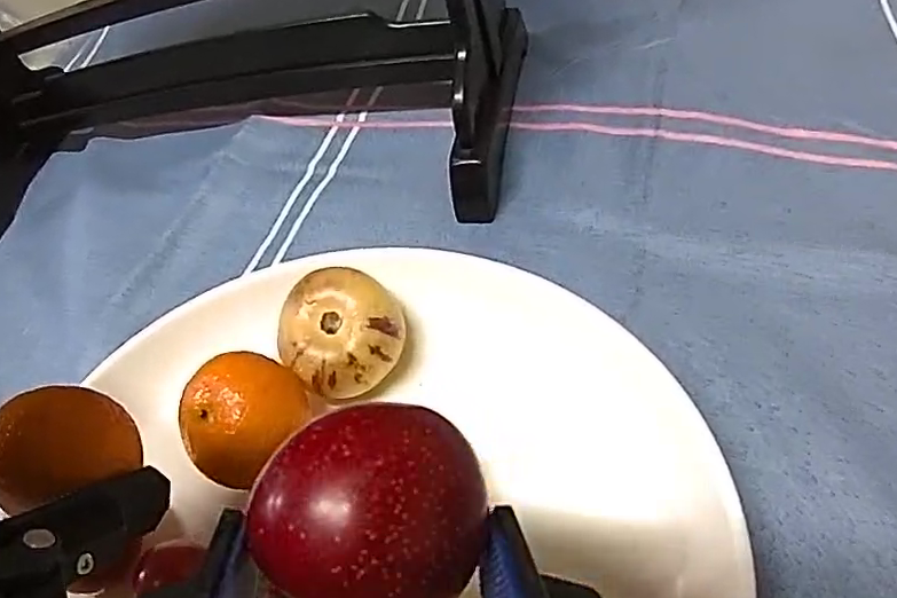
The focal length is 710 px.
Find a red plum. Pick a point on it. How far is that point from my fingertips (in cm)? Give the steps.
Where the fingertips would meet: pixel (379, 543), depth ≈ 12.9 cm
Red plum: pixel (371, 536), depth ≈ 9.9 cm
Ahead = object depth - fingertip depth = 9.9 - 12.9 = -3.0 cm
Right of the fingertips ≈ -0.1 cm
Down from the fingertips ≈ -1.0 cm
Distance = √(ahead² + right² + down²) = √((-3.0)² + (-0.1)² + (-1.0)²) = 3.2 cm
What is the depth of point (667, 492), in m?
0.18
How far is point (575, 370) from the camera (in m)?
0.21
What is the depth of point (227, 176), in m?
0.37
